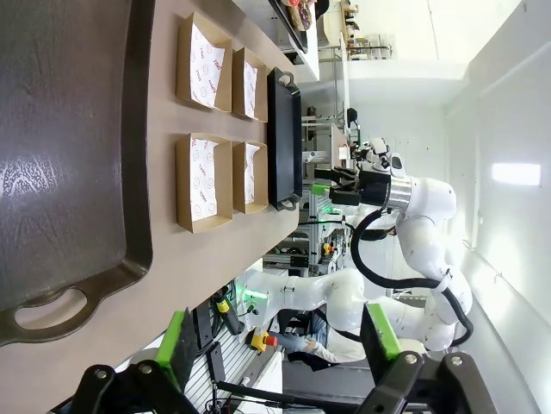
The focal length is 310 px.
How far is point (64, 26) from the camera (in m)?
0.218
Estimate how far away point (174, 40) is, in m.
0.399
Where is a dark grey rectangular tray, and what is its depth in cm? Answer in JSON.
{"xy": [75, 230], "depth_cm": 26.4}
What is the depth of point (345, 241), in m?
3.180
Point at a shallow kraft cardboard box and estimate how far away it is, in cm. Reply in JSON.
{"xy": [222, 150], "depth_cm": 54.1}
